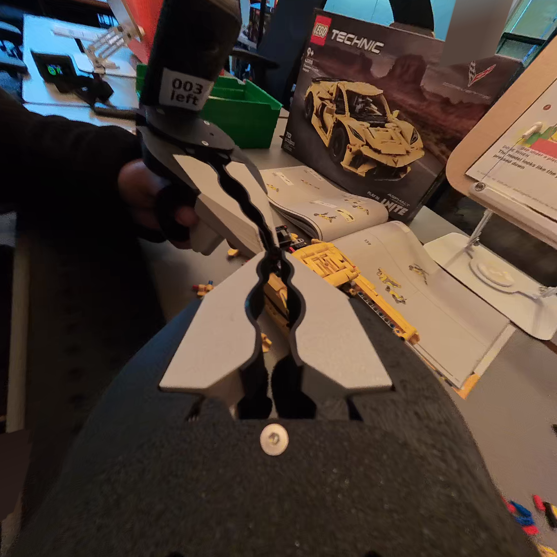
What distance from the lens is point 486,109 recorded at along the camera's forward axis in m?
0.350

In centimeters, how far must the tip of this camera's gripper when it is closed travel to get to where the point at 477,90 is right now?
44.5

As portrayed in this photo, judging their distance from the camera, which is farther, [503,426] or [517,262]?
[517,262]

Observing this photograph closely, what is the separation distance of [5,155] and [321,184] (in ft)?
1.614

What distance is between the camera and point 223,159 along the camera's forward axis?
0.197 metres

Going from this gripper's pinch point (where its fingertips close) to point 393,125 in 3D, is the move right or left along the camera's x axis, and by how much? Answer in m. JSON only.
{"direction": "right", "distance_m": 0.217}

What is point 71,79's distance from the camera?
0.596 m

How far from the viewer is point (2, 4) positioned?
1860mm

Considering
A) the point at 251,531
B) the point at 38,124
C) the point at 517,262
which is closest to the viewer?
the point at 251,531

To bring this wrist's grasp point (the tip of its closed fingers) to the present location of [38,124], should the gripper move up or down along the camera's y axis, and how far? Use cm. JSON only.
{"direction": "up", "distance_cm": 14.1}

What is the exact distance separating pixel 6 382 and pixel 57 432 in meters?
0.100

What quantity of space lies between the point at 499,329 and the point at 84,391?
0.499 meters

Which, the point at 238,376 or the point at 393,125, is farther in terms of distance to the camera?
the point at 393,125

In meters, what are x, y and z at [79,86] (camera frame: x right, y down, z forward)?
(-0.511, -0.492, 0.600)

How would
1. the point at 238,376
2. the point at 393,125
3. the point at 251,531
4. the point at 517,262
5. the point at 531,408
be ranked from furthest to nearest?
the point at 517,262 > the point at 393,125 > the point at 531,408 > the point at 238,376 > the point at 251,531

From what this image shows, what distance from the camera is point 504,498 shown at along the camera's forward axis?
205mm

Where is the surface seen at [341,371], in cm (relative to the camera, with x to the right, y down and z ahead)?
(1.8, 2.7, 6.8)

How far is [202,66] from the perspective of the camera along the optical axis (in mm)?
175

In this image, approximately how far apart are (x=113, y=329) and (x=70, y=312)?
0.133ft

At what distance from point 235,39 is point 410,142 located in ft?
1.271

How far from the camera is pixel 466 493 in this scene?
0.045m

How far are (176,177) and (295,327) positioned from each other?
0.131 m

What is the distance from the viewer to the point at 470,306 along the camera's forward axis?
0.366m

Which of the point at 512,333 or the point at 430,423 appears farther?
the point at 512,333

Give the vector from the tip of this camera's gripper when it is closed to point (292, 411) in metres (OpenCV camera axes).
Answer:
(0.014, 0.134, 0.056)

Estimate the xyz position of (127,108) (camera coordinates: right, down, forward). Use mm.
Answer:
(-366, -410, 565)

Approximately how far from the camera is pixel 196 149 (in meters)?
0.184
